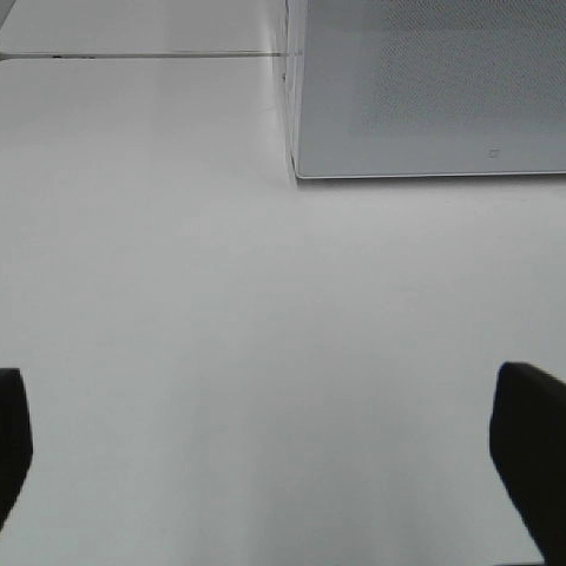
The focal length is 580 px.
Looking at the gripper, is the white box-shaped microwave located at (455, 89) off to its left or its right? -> right
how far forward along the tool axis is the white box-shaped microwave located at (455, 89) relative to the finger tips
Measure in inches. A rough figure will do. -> 14
